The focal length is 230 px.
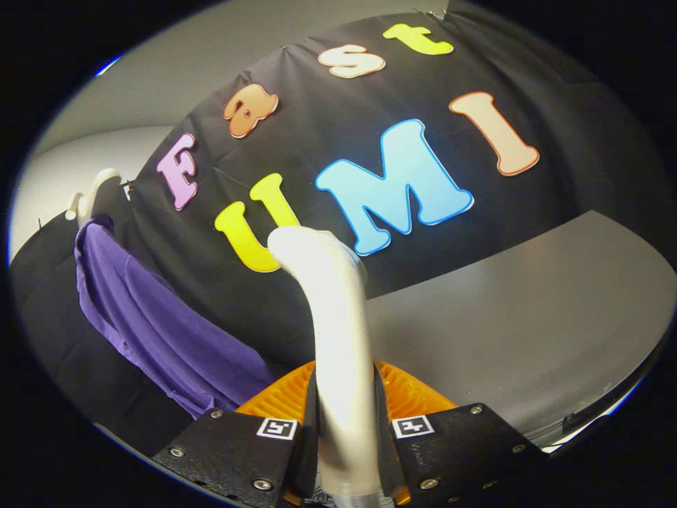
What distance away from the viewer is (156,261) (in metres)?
0.86

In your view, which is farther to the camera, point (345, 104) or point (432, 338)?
point (345, 104)

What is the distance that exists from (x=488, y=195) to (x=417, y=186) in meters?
0.19

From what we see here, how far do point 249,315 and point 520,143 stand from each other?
1112 millimetres

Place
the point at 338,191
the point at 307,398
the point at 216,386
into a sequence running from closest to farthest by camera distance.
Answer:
the point at 307,398
the point at 216,386
the point at 338,191

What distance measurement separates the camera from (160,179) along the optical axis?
778 millimetres

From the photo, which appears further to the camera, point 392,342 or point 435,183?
point 435,183

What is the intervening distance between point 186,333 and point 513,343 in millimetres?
388

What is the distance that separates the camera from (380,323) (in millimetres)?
346

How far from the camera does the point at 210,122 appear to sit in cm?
67.2

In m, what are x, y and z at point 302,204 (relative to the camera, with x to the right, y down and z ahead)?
(-0.106, -0.167, 0.668)

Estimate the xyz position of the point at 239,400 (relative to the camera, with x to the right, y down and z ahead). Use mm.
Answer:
(-139, 228, 234)

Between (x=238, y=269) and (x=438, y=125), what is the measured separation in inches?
32.73

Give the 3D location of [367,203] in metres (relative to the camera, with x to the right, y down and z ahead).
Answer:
(0.075, -0.154, 0.599)

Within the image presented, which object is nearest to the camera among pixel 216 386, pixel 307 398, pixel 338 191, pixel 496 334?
pixel 307 398

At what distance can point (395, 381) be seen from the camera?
3.93 inches

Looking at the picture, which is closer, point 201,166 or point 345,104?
point 345,104

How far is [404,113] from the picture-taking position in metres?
0.48

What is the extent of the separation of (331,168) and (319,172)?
0.04 meters

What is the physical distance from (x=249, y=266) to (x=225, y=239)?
0.15 m

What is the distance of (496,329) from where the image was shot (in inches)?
8.22

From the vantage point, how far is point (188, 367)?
0.23m

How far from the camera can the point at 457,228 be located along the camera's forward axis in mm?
535
